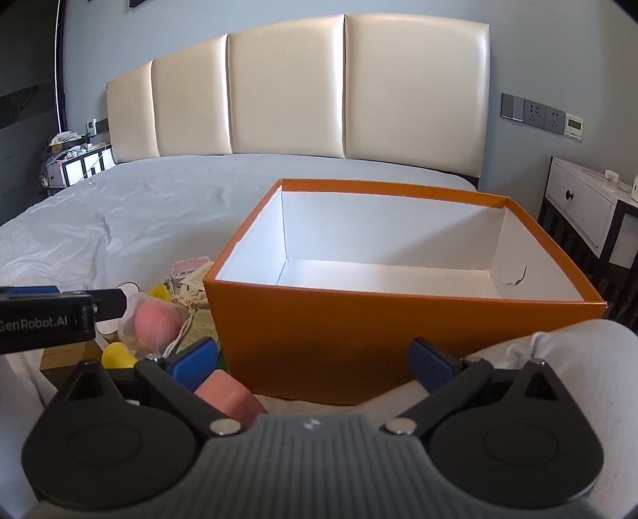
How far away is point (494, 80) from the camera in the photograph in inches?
28.57

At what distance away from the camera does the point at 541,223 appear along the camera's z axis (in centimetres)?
86.7

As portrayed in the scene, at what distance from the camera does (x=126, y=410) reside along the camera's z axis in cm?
5.5

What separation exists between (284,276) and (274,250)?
0.051 metres

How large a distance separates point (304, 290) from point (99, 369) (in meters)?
0.122

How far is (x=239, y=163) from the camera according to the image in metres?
1.005

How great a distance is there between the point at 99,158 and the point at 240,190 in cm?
142.9

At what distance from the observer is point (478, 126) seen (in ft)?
2.509

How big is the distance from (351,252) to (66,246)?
642 mm

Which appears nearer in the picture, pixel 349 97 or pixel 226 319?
pixel 226 319

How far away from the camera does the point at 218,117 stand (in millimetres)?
1097

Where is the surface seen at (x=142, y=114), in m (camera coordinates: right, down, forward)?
(-0.894, -0.803, 1.224)

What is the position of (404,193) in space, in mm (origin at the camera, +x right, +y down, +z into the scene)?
(111, -93, 349)

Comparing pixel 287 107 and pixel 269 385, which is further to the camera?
pixel 287 107

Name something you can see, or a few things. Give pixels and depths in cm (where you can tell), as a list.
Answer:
- empty orange box [358,331]: 18.7 cm
- white nightstand [585,212]
- pink block [229,395]: 18.0 cm

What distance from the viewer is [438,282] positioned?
37.7cm

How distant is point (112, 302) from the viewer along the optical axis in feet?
0.532

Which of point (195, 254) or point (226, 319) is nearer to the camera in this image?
point (226, 319)
